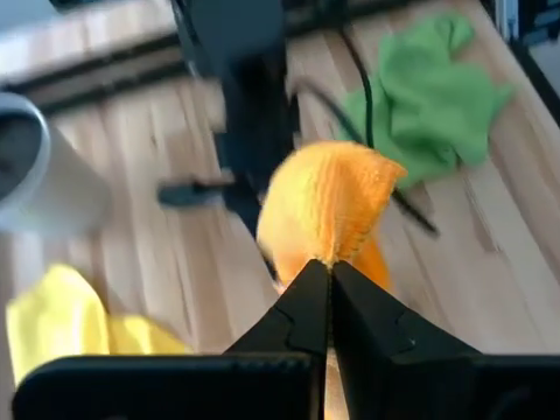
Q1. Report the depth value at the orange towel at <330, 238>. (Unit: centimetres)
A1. 11.3

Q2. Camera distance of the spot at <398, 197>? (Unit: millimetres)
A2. 442

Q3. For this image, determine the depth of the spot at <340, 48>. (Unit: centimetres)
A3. 52.8

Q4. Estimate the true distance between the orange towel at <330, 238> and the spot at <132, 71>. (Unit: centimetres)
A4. 53.4

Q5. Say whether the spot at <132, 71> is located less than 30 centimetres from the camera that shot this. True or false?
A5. False

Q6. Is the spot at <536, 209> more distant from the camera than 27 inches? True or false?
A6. False

